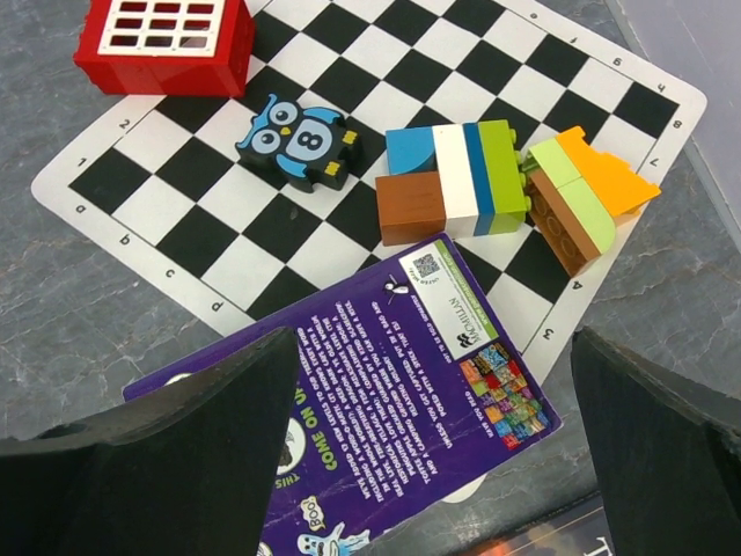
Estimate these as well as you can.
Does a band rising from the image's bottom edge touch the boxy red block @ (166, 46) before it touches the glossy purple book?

no

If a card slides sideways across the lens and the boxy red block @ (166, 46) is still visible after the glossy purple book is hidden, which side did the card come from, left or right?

right

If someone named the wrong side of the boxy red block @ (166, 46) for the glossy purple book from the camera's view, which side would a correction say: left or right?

right

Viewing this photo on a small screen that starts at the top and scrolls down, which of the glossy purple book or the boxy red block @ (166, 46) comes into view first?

the boxy red block

